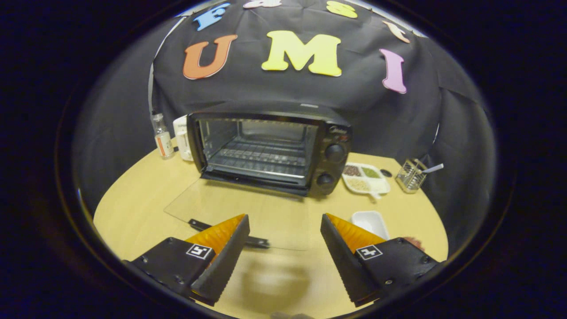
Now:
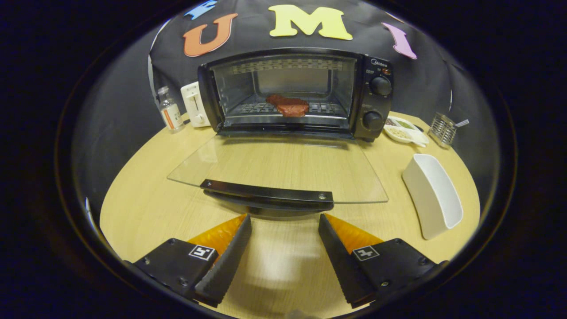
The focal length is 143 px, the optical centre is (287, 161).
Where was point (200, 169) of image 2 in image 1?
[187, 205]
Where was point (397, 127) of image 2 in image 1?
[359, 177]
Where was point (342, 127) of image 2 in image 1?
[300, 184]
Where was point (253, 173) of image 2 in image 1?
[224, 216]
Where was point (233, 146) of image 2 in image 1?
[213, 188]
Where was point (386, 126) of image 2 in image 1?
[347, 178]
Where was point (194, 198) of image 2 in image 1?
[183, 226]
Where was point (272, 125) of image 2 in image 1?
[244, 177]
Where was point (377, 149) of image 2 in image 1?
[331, 201]
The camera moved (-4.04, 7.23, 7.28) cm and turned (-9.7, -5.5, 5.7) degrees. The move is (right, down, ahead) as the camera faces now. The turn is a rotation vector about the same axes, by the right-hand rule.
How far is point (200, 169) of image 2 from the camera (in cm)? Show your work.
Same point in image 1: (187, 205)
Lens distortion: too large to triangulate
Depth ≈ 20.8 cm
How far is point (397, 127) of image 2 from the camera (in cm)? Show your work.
Same point in image 1: (359, 177)
Lens distortion: too large to triangulate
Depth ≈ 29.2 cm
